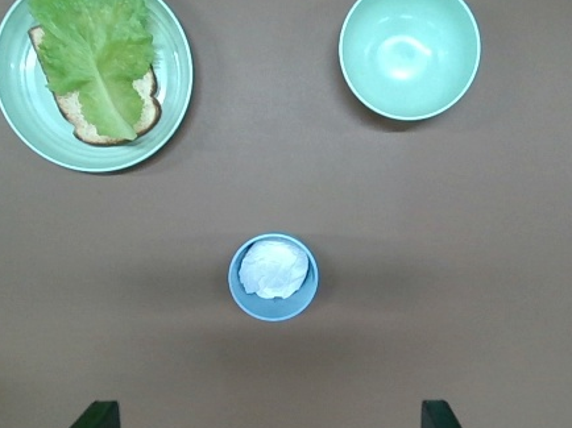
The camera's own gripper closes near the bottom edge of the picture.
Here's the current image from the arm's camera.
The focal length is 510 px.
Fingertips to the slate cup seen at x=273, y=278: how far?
My estimate: 34.2 cm.

